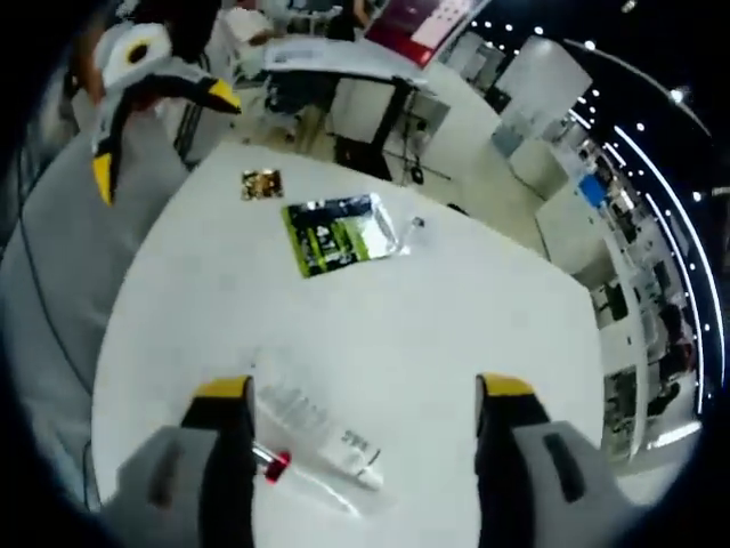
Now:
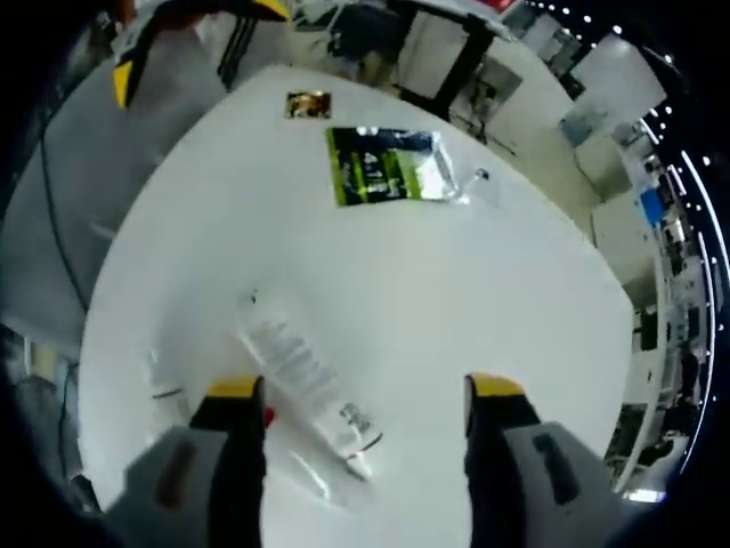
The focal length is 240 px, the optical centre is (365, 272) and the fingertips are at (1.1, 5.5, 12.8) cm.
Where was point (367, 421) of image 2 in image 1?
[366, 442]
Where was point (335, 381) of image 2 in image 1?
[334, 417]
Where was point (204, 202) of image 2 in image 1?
[188, 286]
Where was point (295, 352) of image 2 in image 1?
[296, 401]
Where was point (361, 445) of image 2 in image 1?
[365, 461]
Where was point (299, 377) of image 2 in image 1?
[303, 419]
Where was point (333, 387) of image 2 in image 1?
[333, 422]
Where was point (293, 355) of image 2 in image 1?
[295, 404]
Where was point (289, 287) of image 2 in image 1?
[278, 351]
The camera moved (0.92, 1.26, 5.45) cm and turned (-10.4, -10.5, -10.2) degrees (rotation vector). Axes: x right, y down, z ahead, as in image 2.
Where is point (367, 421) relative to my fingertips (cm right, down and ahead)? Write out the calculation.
Match in image 1: (366, 442)
Lens distortion: too large to triangulate
Depth by eye ≈ 16.0 cm
Right of the camera ≈ 0.2 cm
Down from the camera ≈ 11.6 cm
From the fingertips = (right, down, depth) − fingertips = (0.2, 11.6, 16.0) − (1.1, 5.5, 12.8) = (-0.9, 6.1, 3.2) cm
Is that point where the fingertips would close? no
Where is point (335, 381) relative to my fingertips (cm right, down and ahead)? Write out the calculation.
Match in image 1: (334, 417)
Lens distortion: too large to triangulate
Depth by eye ≈ 17.6 cm
Right of the camera ≈ -2.4 cm
Down from the camera ≈ 8.7 cm
From the fingertips = (right, down, depth) − fingertips = (-2.4, 8.7, 17.6) − (1.1, 5.5, 12.8) = (-3.5, 3.2, 4.8) cm
Is that point where the fingertips would close? no
